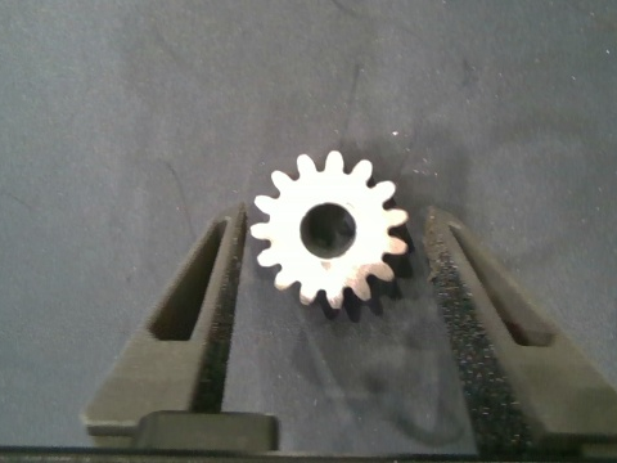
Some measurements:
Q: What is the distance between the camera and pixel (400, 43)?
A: Close to 12.8 cm.
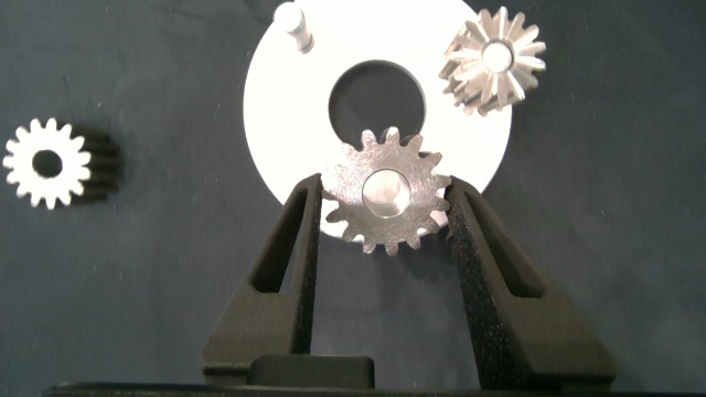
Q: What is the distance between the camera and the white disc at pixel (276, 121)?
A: Close to 18.5 cm.
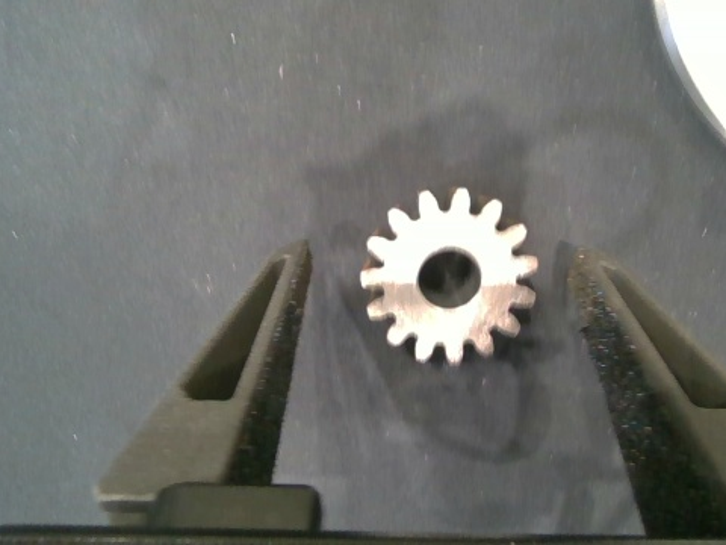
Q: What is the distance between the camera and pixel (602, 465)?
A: Close to 14.7 cm.
